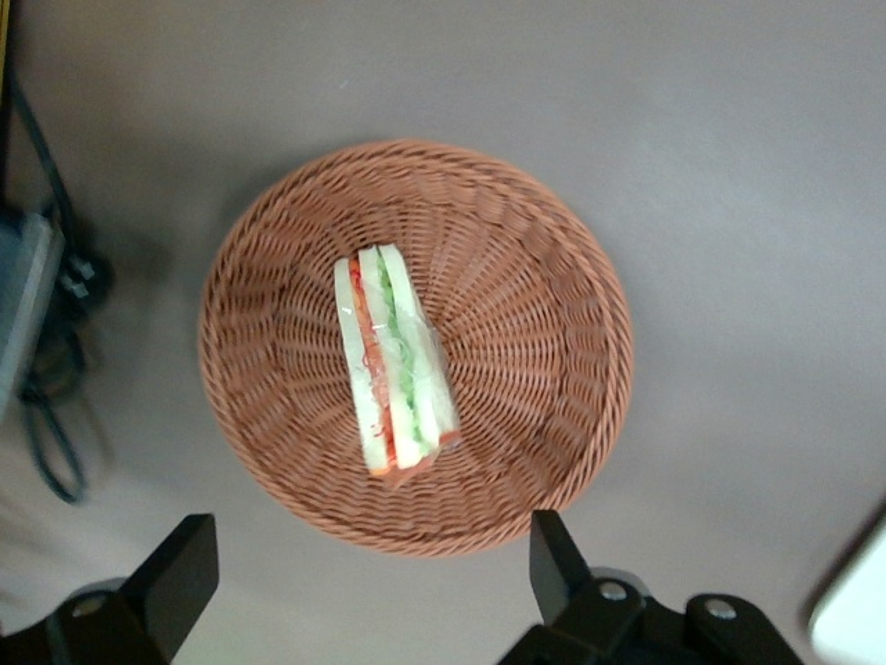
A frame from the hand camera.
Query: Relative position in the image: is the basket at pixel 555,359 right or left of the sandwich? Format: JSON
Result: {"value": "right"}
Query: Does the sandwich have a width below 9cm? Format: JSON
Result: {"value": true}
